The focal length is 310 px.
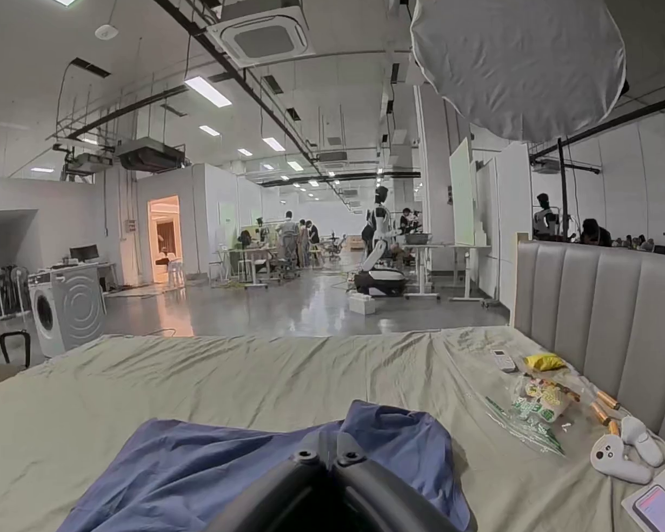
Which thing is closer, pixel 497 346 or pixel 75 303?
pixel 497 346

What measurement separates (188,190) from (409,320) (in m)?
6.51

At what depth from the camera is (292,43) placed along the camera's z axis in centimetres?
308.9

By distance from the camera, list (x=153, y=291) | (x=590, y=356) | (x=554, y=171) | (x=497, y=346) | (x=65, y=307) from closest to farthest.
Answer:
1. (x=590, y=356)
2. (x=497, y=346)
3. (x=65, y=307)
4. (x=153, y=291)
5. (x=554, y=171)

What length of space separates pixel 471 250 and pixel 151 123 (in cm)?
787.0

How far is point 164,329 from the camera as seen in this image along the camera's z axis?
3.25m

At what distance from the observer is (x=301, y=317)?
3533 mm

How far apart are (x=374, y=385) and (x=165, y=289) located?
658.8 cm

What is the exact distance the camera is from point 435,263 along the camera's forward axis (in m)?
5.64

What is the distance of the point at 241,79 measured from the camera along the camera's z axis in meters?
4.38

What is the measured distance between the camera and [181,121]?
7193 millimetres

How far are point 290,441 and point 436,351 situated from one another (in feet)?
1.99

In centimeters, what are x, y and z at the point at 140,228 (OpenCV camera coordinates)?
(-505.7, -111.1, 710.1)

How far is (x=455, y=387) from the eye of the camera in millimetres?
686

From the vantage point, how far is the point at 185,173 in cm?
713.5

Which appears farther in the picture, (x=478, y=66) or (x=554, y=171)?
(x=554, y=171)

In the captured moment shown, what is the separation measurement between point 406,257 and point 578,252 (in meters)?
4.50

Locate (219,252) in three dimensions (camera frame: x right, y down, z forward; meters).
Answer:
(-2.774, -0.368, 7.226)

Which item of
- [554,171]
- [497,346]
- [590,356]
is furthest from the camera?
[554,171]

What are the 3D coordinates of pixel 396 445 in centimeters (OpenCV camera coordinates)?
(11.8, 32.3, 48.6)

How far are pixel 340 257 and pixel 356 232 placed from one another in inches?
31.14

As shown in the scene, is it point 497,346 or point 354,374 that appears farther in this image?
point 497,346

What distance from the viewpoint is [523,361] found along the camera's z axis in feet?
2.53
